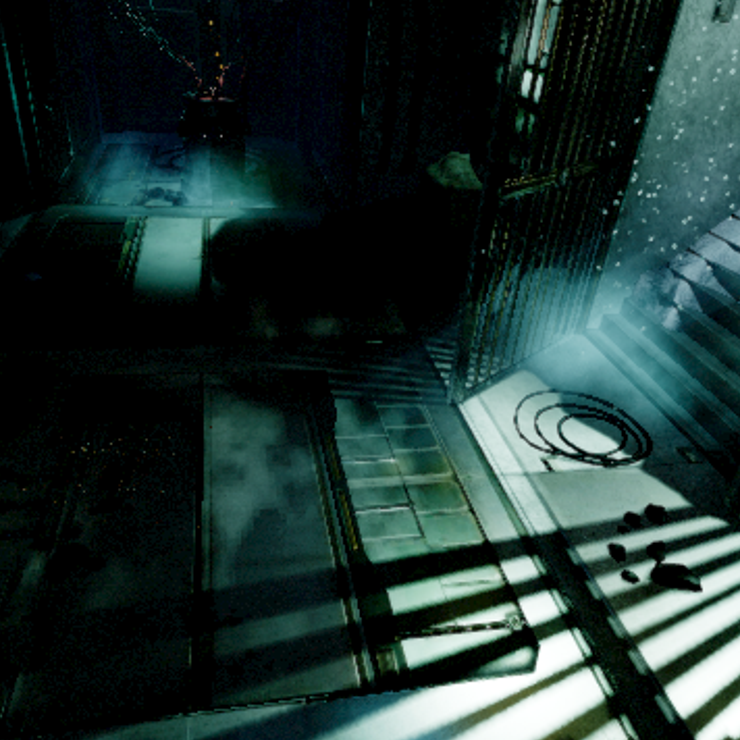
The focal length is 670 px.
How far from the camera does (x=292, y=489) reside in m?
3.79

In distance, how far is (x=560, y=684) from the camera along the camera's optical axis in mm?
2829

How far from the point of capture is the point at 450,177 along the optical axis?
6816mm

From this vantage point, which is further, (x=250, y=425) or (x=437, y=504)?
(x=250, y=425)

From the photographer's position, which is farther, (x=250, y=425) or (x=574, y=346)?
(x=574, y=346)

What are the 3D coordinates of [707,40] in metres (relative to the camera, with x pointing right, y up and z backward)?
(2.40, 2.32, -4.90)

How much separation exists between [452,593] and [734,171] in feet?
14.1

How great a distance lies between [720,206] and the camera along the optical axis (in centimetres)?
560

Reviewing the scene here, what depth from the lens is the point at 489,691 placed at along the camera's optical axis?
2773 millimetres

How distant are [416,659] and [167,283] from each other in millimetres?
4379

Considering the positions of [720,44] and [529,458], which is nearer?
[529,458]

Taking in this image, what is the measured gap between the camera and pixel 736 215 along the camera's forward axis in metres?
5.62

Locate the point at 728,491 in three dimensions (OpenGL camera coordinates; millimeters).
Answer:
(2139, -740, -3950)

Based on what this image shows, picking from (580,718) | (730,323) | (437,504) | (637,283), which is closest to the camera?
(580,718)

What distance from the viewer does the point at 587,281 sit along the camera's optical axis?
5533 mm

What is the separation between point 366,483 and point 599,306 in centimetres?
306

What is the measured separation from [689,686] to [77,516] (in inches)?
121

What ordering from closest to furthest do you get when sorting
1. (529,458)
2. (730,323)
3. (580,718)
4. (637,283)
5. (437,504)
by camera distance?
(580,718) < (437,504) < (529,458) < (730,323) < (637,283)

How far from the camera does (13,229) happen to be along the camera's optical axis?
277 inches

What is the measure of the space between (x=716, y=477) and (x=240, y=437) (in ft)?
10.0

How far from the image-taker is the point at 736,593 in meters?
3.39

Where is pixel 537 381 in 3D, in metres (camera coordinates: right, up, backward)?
(1.29, -0.11, -5.15)

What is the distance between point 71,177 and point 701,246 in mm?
7585
